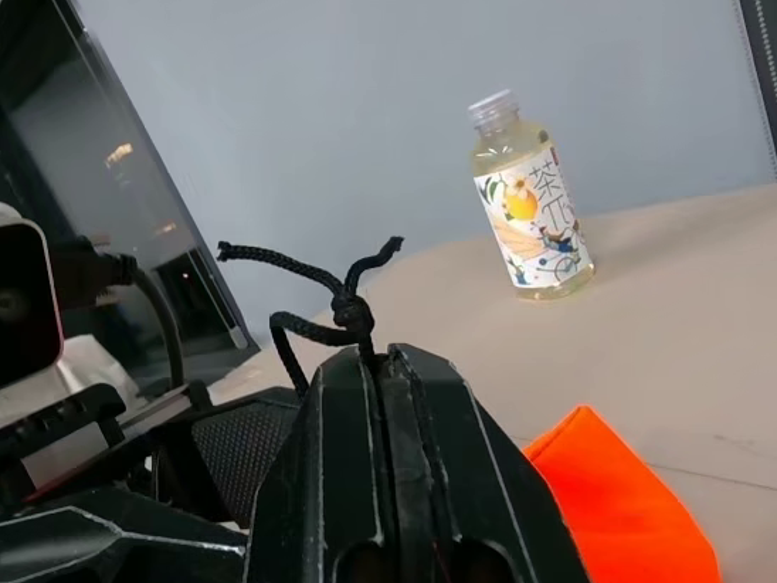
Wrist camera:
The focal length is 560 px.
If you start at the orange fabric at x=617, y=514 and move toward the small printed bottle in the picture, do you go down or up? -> up
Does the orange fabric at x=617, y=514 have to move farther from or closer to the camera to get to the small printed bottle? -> farther
